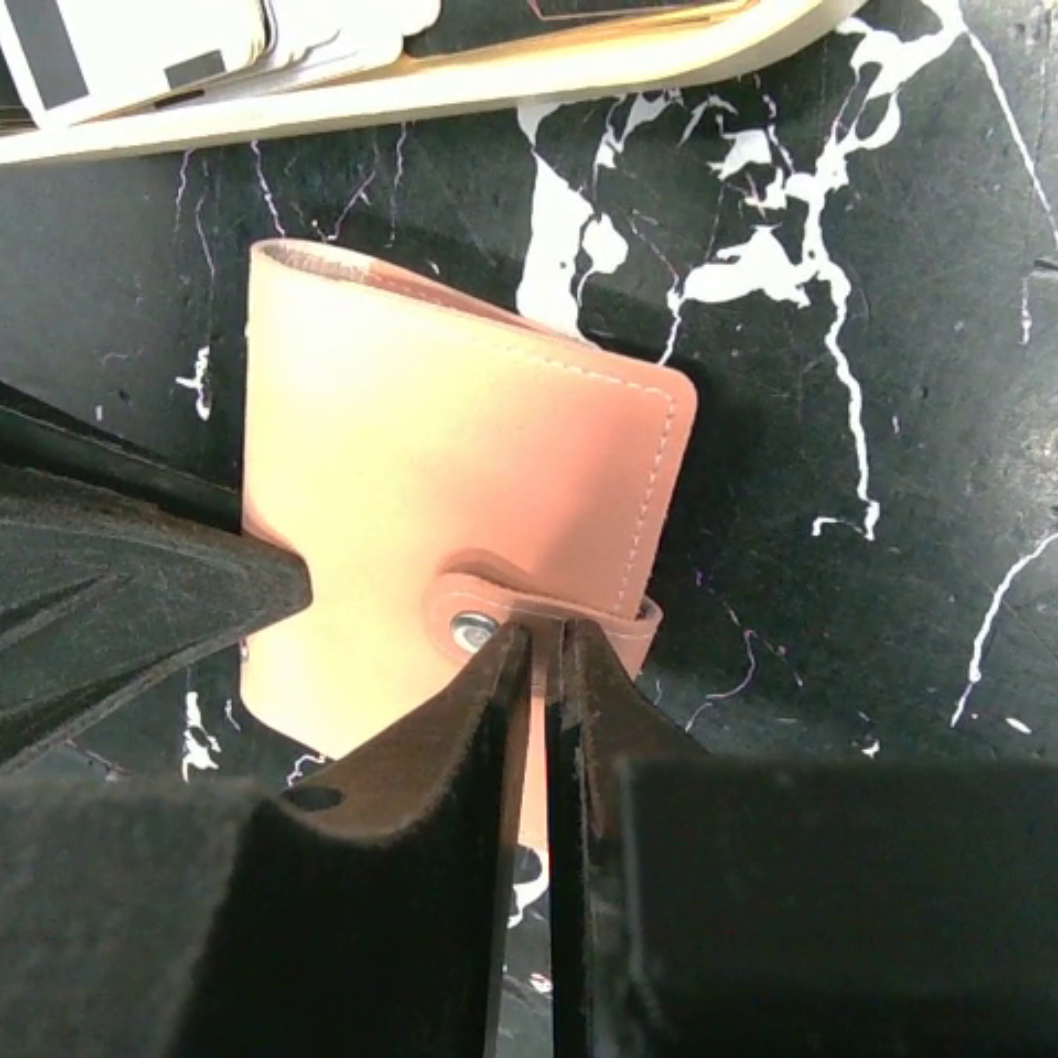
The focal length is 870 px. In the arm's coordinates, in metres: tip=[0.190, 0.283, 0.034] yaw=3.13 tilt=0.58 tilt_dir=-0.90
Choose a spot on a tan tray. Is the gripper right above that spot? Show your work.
Tan tray: at (675, 54)
Where the gripper would land: (542, 629)
Gap right in the image ≈ 0.027 m
Gap up in the image ≈ 0.085 m
Image right, in the arm's axes = (cos(yaw), sin(yaw)) = (cos(3.13), sin(3.13)) = (-1.000, 0.012)
Image up, in the arm's axes = (-sin(yaw), cos(yaw)) = (-0.012, -1.000)
Move = gap right × image right + gap up × image up = 0.027 × (-1.000, 0.012) + 0.085 × (-0.012, -1.000) = (-0.028, -0.085) m
New position = tip + move = (0.190, 0.283) + (-0.028, -0.085) = (0.162, 0.198) m
Distance to move = √((-0.028)² + (-0.085)²) = 0.089 m
Lined up (within 0.02 m)? 0.089 ≥ 0.02, so no
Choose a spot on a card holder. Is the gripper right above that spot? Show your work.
Card holder: at (463, 468)
Where the gripper would land: (542, 629)
Gap right in the image ≈ -0.015 m
Gap up in the image ≈ 0.027 m
Image right, in the arm's axes = (cos(yaw), sin(yaw)) = (cos(3.13), sin(3.13)) = (-1.000, 0.012)
Image up, in the arm's axes = (-sin(yaw), cos(yaw)) = (-0.012, -1.000)
Move = gap right × image right + gap up × image up = -0.015 × (-1.000, 0.012) + 0.027 × (-0.012, -1.000) = (0.015, -0.027) m
New position = tip + move = (0.190, 0.283) + (0.015, -0.027) = (0.205, 0.256) m
Distance to move = √(0.015² + (-0.027)²) = 0.031 m
Lined up (within 0.02 m)? 0.031 ≥ 0.02, so no
